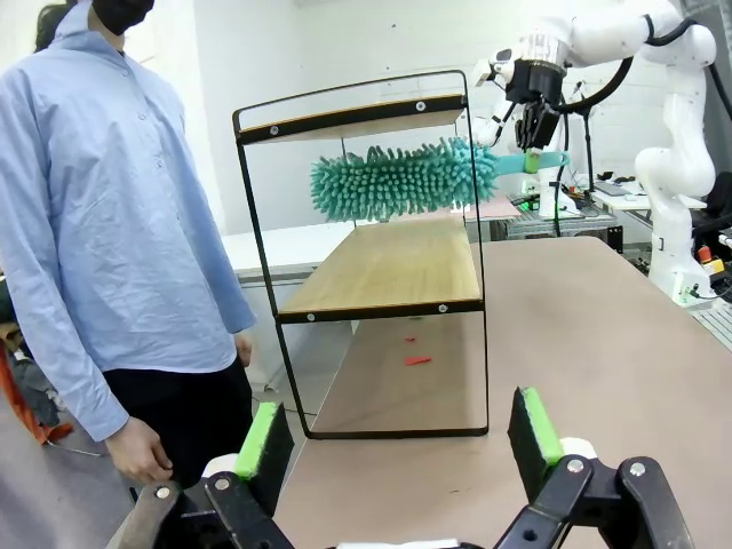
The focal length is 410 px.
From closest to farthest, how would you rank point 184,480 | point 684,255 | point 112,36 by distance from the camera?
point 112,36 → point 184,480 → point 684,255

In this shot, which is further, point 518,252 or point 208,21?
point 208,21

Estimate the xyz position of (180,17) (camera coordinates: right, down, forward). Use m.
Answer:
(-0.945, -1.338, 1.658)

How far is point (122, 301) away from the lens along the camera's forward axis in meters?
0.53

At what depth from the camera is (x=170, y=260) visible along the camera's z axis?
1.934 ft

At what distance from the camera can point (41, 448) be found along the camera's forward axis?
64.66 inches

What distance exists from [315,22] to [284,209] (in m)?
1.90

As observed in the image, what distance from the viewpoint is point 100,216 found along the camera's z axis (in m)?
0.50

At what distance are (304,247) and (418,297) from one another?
106.3cm

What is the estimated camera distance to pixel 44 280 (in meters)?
0.43

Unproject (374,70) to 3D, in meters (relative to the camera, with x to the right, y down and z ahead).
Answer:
(0.073, -1.835, 3.299)

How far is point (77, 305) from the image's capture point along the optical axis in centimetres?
50.1

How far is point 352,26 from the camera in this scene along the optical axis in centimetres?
318.5

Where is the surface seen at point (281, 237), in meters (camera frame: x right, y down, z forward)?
(-0.338, -0.175, 1.637)

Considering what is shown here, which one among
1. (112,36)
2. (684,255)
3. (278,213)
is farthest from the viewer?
(278,213)

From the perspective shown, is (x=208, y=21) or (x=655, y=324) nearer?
(x=655, y=324)

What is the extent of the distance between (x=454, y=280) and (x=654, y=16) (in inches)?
25.49

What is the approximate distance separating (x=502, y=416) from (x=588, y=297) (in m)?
0.38

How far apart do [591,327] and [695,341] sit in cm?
17.9

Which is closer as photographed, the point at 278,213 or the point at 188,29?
the point at 188,29

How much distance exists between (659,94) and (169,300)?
419.0cm

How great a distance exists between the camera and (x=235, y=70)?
6.917 ft

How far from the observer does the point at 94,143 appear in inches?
18.73
